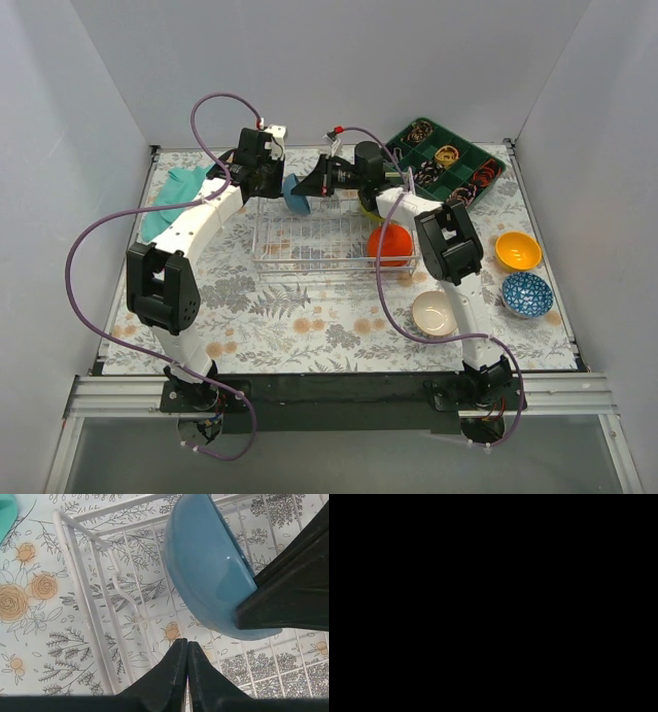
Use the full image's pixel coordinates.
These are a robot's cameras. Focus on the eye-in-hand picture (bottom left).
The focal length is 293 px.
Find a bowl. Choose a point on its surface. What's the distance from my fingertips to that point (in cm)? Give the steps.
Where the fingertips would meet: at (187, 646), depth ≈ 14.9 cm
Bowl: at (203, 572), depth ≈ 15.6 cm
Ahead = object depth − fingertip depth = 15.6 − 14.9 = 0.7 cm
Right of the fingertips ≈ 0.9 cm
Down from the fingertips ≈ -3.9 cm
Total distance = √(ahead² + right² + down²) = √(0.7² + 0.9² + (-3.9)²) = 4.1 cm
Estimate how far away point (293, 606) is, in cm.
15.2
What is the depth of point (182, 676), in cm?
9.7
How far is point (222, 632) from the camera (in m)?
0.174
